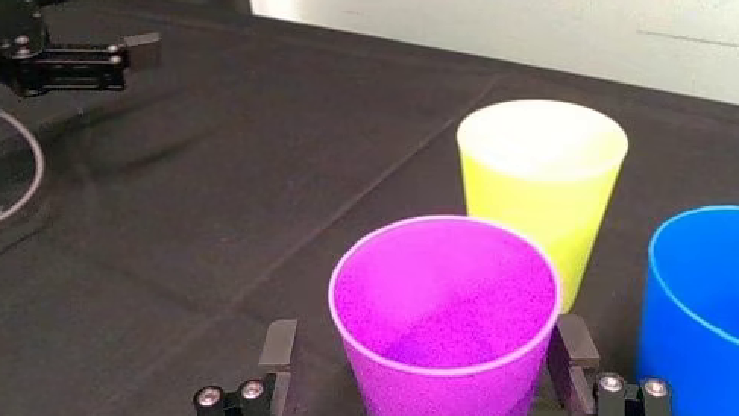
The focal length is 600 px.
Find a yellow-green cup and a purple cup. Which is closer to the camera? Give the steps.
Yellow-green cup: at (540, 160), depth: about 25.5 cm
Purple cup: at (443, 299), depth: about 20.6 cm
Comparison: 20.6 < 25.5
Answer: purple cup
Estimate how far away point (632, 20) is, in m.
0.68
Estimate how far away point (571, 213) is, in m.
0.21
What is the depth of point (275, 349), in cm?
17.1
